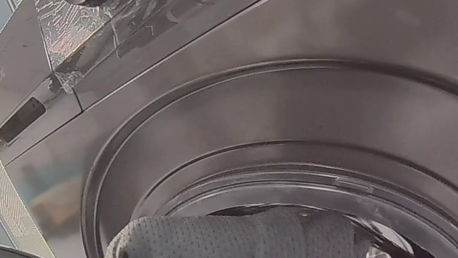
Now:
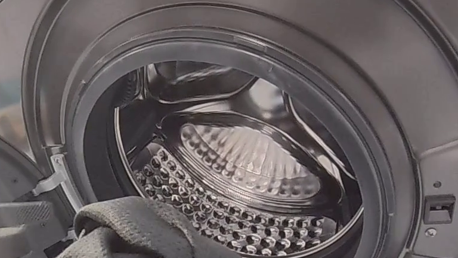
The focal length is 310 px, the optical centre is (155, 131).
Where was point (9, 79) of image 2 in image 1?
[64, 207]
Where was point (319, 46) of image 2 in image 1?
[427, 178]
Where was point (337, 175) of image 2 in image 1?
[410, 251]
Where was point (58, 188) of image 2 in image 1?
out of view
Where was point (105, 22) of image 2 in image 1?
[176, 160]
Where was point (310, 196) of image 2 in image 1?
out of view
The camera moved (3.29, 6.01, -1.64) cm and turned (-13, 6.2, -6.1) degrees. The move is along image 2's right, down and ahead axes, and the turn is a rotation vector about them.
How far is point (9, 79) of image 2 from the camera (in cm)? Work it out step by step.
Match in image 1: (64, 207)
Lens distortion: too large to triangulate
Depth by eye ≈ 34.7 cm
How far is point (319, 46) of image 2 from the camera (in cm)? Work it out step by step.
Match in image 1: (427, 178)
Lens distortion: too large to triangulate
Depth by eye ≈ 17.3 cm
